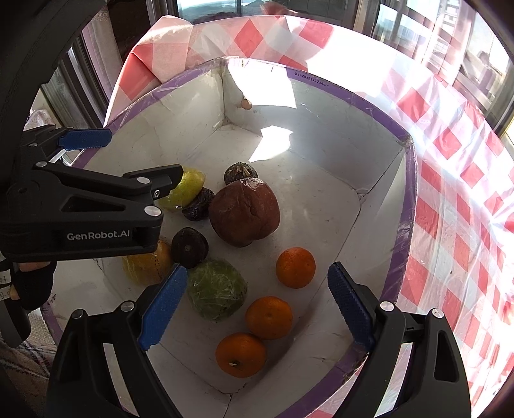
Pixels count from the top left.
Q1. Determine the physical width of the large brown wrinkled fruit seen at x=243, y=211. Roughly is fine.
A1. Around 6 cm across.

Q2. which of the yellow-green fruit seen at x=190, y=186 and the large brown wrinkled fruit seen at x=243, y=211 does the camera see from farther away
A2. The yellow-green fruit is farther.

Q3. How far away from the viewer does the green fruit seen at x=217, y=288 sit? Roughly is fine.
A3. 16 cm.

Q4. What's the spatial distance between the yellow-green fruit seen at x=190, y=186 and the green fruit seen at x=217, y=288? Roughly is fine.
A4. approx 11 cm

